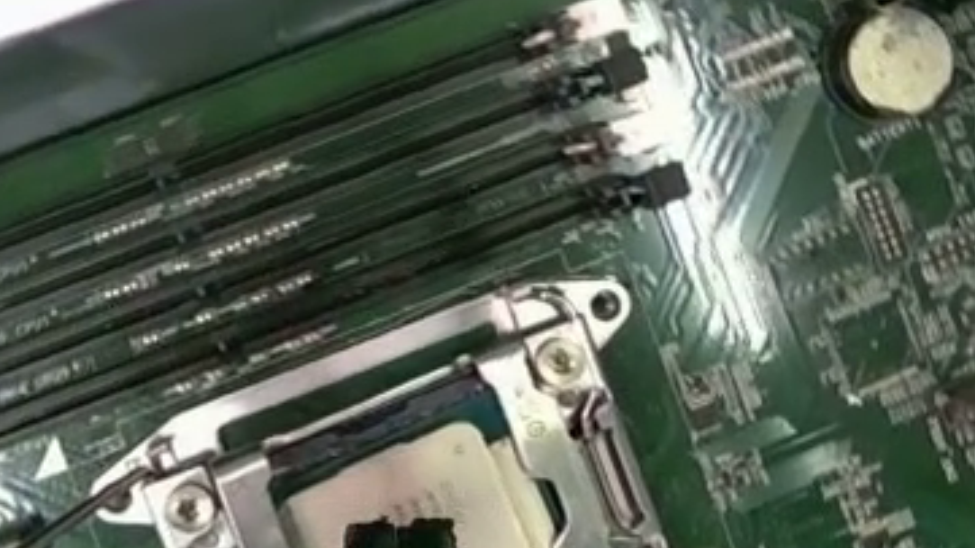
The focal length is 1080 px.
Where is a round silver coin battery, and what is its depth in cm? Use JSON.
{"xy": [892, 55], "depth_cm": 19.4}
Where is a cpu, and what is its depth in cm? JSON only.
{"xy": [376, 484], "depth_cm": 18.4}
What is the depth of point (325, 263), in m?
0.191
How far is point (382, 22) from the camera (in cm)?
19.2
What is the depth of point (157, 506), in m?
0.186
